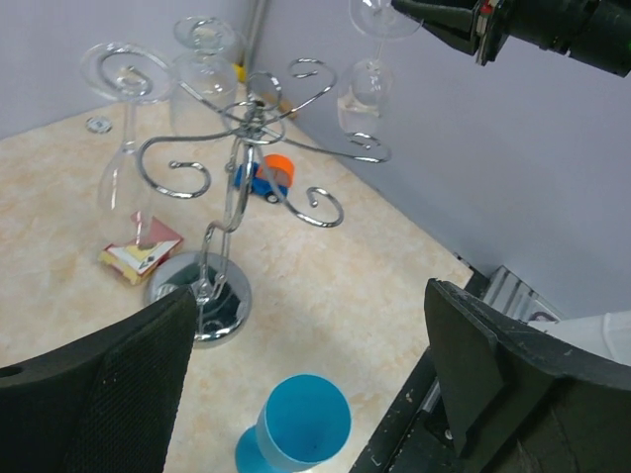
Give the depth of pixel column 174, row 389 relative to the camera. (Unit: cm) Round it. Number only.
12
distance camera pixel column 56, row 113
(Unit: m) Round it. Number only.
0.71
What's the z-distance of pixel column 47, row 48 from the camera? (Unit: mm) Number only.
624
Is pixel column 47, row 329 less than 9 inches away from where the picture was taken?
No.
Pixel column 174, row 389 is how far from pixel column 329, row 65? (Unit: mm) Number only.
867
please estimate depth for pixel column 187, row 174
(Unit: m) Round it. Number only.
0.74
